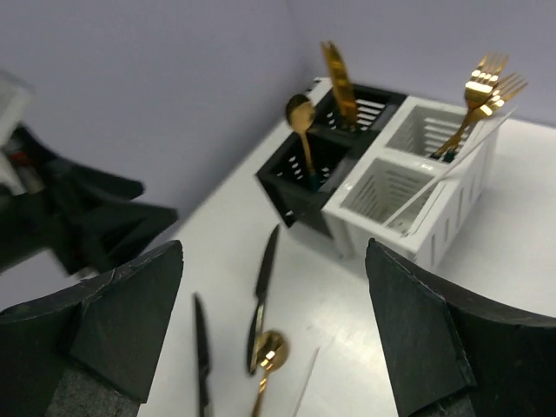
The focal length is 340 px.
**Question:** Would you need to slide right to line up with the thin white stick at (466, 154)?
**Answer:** Yes.

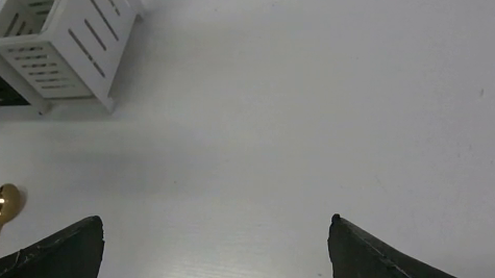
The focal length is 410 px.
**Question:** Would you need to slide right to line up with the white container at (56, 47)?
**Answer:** No.

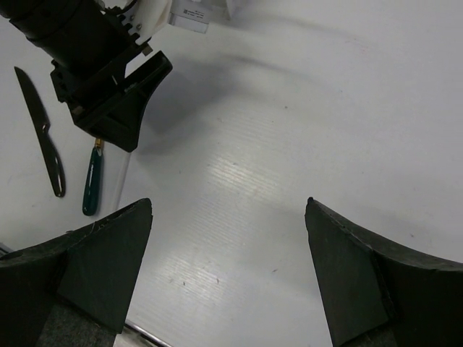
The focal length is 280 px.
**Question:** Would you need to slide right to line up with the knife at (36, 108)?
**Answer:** No.

